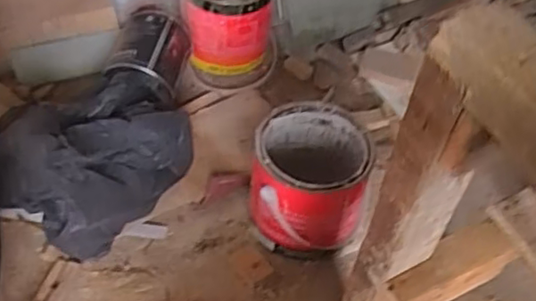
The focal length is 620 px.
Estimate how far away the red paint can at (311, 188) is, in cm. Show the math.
Edge pixels: (311, 101), (311, 255)
True size ≈ 20.6 cm
Size in the image = 255 − 101 = 154 px
Distance = focal length × true size ÷ size in the image = 620 × 20.6 ÷ 154 = 82.9 cm
